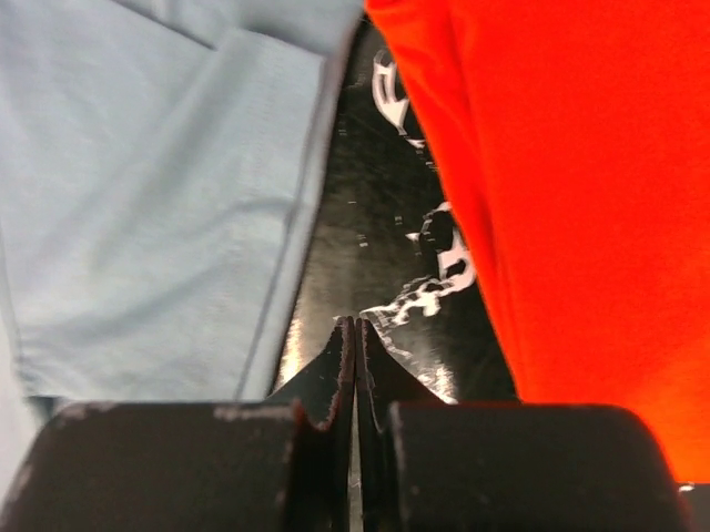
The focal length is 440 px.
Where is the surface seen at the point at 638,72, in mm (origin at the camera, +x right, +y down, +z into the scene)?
(86, -61, 133)

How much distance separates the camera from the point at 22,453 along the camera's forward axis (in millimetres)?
271

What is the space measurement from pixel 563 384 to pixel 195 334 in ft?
0.56

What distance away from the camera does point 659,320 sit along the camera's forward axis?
148 millimetres

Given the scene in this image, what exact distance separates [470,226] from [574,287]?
43 millimetres

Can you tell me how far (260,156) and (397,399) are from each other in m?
0.14

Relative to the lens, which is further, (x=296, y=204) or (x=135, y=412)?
(x=296, y=204)

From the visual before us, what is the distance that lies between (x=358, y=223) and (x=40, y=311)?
18.6cm

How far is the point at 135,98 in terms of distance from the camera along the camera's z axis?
0.652 ft

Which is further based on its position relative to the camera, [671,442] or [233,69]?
[233,69]

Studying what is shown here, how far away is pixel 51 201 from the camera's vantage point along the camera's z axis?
0.717ft

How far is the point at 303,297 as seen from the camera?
206 mm

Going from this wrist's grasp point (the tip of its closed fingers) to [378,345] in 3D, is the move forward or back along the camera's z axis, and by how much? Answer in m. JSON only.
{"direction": "back", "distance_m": 0.033}

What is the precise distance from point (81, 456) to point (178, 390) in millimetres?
219

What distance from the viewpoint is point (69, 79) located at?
0.669 ft

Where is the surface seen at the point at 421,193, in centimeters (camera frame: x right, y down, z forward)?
(2.6, -3.2, 18.1)

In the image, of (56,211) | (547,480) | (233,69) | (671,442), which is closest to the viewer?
(547,480)

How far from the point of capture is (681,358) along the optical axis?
0.488ft

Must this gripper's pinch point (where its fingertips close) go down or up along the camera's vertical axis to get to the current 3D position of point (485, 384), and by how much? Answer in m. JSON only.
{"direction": "down", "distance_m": 0.032}

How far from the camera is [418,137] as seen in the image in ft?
0.58

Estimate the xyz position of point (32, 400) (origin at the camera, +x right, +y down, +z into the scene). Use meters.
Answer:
(-0.198, 0.079, 0.260)

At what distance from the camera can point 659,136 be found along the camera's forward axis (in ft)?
0.44

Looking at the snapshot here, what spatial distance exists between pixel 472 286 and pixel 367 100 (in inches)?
3.50

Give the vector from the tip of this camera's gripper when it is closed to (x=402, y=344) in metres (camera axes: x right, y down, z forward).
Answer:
(0.021, 0.014, 0.050)

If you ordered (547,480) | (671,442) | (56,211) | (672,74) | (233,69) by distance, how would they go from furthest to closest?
(56,211) > (233,69) > (671,442) > (672,74) > (547,480)

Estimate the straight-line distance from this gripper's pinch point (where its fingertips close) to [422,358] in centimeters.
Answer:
6.2
